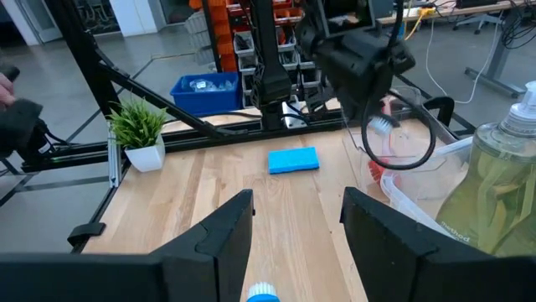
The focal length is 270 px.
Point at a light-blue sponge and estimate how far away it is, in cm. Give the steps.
Position in the image: (293, 159)
Edges: (269, 163), (317, 157)
Apparent size = sqrt((317 - 269)^2 + (163 - 157)^2) = 48 px
Real size ≈ 10.3 cm
Depth = focal length * real size / apparent size = 270 * 10.3 / 48 = 57.9 cm
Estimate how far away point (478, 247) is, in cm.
30.3
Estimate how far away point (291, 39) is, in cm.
213.3
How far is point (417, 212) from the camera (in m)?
0.261
